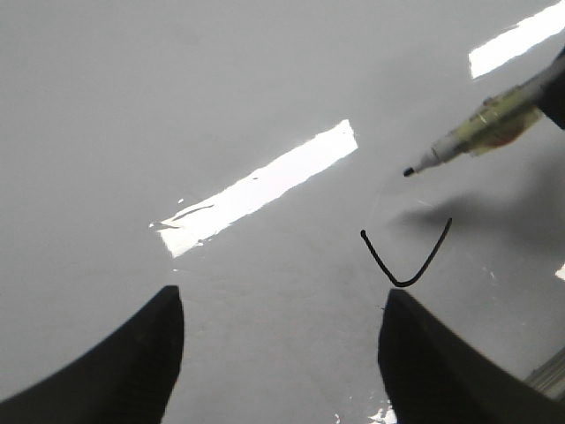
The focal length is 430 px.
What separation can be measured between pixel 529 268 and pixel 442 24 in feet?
0.747

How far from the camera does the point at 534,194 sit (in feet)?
1.084

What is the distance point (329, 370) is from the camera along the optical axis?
0.868 ft

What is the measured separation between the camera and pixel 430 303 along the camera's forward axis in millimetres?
288

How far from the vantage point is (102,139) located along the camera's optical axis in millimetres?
319

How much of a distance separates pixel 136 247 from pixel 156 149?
0.075 metres

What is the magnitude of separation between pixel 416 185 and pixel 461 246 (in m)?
0.054

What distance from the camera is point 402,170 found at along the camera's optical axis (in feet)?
1.085

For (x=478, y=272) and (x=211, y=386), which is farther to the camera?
(x=478, y=272)

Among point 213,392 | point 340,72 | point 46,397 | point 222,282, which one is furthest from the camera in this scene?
point 340,72

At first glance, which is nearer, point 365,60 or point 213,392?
point 213,392

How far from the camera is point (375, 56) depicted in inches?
14.81

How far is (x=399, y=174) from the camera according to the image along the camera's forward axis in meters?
0.329

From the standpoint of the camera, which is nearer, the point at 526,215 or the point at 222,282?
the point at 222,282

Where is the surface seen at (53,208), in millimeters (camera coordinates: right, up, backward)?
(-154, -10, -294)

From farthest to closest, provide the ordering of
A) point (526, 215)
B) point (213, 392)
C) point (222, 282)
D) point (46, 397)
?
point (526, 215) > point (222, 282) > point (213, 392) > point (46, 397)

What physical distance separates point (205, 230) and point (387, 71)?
204 mm

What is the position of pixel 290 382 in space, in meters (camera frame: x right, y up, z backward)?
(0.005, -0.112, -0.261)

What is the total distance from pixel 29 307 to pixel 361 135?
255mm

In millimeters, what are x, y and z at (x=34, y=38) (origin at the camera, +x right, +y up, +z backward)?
(-199, 125, -352)

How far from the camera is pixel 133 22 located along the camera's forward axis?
1.206ft

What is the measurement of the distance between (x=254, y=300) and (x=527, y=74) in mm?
305

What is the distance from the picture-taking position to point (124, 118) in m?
0.328
